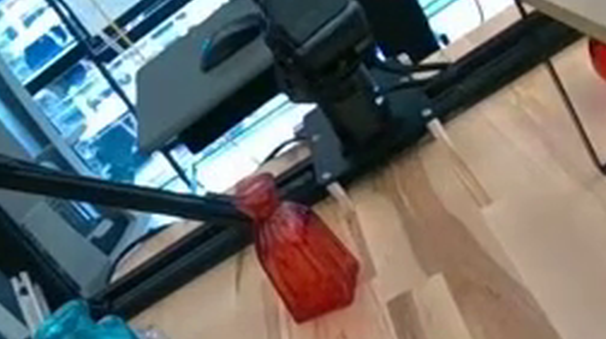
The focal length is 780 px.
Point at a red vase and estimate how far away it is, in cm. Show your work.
Pixel: (309, 265)
Edge pixels: (256, 174), (336, 308)
Span in pixels = √((336 − 256)² + (308 − 174)²) = 156 px
True span ≈ 11.8 cm
Distance from the camera = focal length × true span / span in pixels = 780 × 11.8 / 156 = 59.0 cm
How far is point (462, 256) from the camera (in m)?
0.548
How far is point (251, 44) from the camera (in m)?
1.192
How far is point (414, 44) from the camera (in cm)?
108.2
